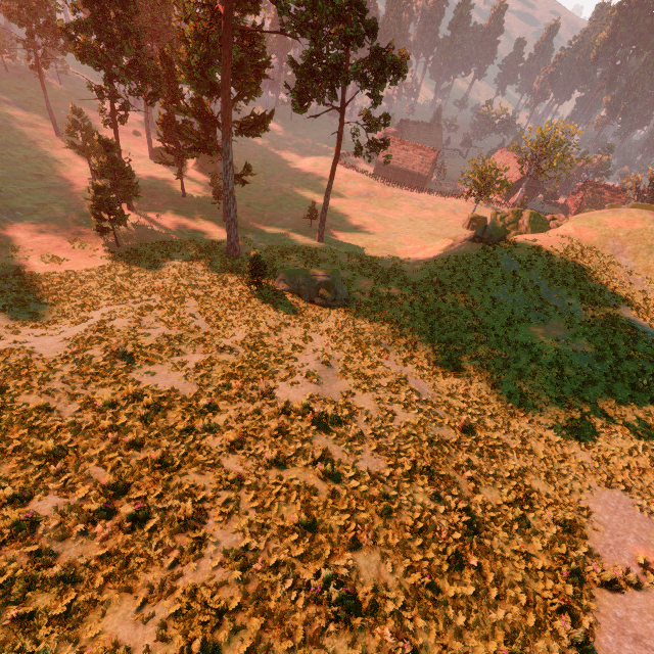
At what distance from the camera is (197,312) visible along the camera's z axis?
2166 centimetres

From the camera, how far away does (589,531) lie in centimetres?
1109

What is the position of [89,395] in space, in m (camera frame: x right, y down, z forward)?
(-8.75, 2.54, 12.04)

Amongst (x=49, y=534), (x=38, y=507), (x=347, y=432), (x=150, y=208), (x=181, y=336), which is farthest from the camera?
(x=150, y=208)

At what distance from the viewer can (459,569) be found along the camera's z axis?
8633 mm

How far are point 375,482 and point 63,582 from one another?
25.5 ft

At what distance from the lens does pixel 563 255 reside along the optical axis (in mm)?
27984

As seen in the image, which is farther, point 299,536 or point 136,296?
point 136,296

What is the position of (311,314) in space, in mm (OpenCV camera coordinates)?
(-1212, -978, 25031)

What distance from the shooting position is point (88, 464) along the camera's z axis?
30.4 ft

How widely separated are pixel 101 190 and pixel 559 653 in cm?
4171

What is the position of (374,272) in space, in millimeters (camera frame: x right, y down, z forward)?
(4750, -5465, 32688)

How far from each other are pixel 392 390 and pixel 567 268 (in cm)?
2107

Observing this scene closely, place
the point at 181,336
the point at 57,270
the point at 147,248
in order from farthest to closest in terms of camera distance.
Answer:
the point at 147,248 → the point at 57,270 → the point at 181,336

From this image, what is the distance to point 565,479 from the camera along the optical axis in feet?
43.6

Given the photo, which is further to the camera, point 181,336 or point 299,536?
point 181,336

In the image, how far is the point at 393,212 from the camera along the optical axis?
5866 centimetres

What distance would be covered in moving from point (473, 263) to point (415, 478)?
23912 mm

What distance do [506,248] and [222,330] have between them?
25496mm

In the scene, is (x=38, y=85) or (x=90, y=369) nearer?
(x=90, y=369)

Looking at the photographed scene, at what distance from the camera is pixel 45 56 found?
45.4 m

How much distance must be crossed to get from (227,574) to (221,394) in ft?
23.3

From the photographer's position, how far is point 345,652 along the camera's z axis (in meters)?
6.37
